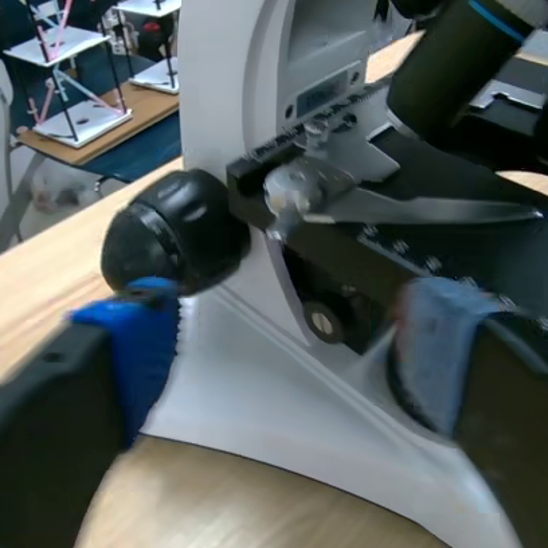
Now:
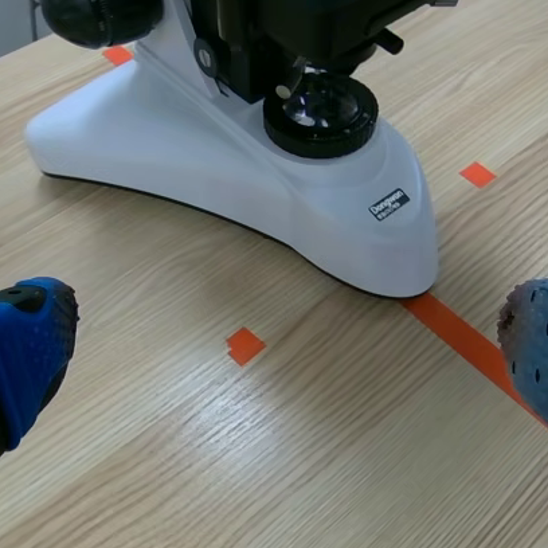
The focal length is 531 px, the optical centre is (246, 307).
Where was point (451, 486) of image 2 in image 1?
out of view
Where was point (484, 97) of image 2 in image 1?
out of view
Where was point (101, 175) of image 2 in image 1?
[156, 429]
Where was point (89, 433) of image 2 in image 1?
out of view
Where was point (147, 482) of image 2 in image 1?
out of view
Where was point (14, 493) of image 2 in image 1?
out of view
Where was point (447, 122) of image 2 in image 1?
hidden
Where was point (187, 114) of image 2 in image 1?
[276, 365]
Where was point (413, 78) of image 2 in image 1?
hidden
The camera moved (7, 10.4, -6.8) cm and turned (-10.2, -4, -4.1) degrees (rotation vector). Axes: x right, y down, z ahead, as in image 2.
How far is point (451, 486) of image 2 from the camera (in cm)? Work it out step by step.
In image 1: out of view, so can't triangulate
Estimated depth ≈ 26.4 cm
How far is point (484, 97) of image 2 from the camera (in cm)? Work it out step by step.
In image 1: out of view, so can't triangulate
Estimated depth ≈ 42.5 cm
